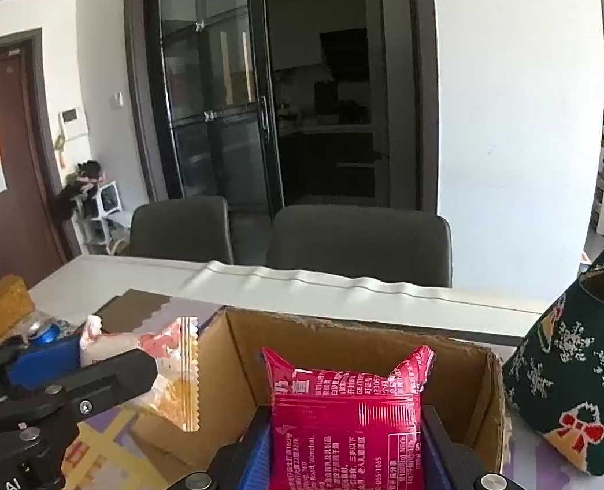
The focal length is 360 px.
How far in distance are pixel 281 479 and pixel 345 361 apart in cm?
19.8

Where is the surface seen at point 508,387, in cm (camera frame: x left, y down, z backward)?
(-21.9, 14.5, -30.9)

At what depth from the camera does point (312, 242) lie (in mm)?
714

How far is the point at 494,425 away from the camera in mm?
171

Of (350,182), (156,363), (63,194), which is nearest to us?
(156,363)

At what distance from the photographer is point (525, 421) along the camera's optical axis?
0.979ft

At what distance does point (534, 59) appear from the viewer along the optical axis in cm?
89.8

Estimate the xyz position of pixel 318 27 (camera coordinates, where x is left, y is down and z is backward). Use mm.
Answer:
(-60, -1466, -2053)

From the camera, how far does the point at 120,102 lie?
1776 mm

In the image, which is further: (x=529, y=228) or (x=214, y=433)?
(x=529, y=228)

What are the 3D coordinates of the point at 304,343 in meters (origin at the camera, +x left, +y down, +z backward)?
(-0.002, 0.081, -0.287)

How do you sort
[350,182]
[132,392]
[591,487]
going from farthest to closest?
[350,182]
[591,487]
[132,392]

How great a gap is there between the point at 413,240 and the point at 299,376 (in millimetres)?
573

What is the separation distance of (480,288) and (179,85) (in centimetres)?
178.1

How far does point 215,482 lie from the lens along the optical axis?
65mm

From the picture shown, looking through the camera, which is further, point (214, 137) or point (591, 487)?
point (214, 137)

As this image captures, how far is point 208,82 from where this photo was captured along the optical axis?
1.635m

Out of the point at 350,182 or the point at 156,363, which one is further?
the point at 350,182

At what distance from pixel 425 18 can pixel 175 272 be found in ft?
3.681

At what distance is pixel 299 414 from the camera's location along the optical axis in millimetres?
90

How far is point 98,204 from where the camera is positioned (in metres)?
1.913

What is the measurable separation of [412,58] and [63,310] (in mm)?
1381

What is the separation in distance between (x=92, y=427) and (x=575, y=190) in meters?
1.473
